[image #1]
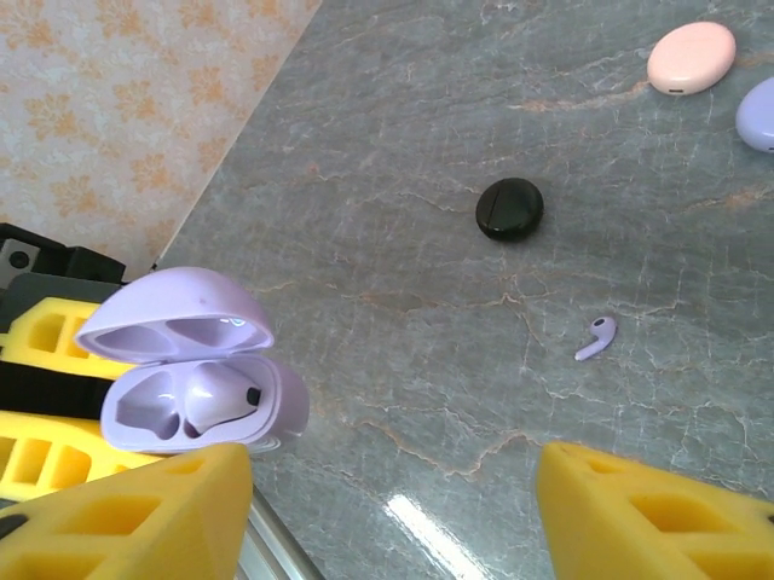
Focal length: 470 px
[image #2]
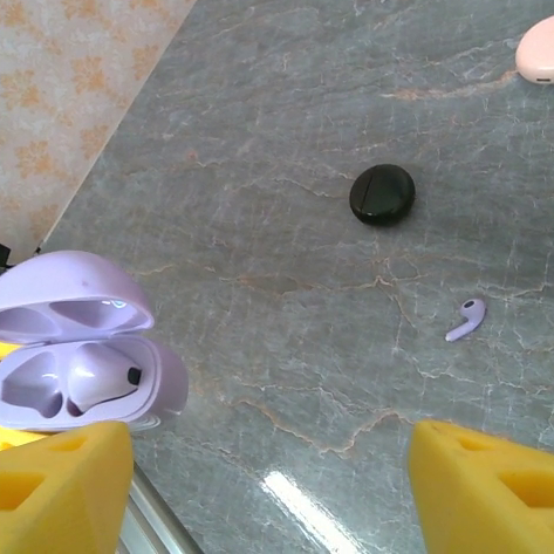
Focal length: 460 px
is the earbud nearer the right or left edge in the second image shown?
Right.
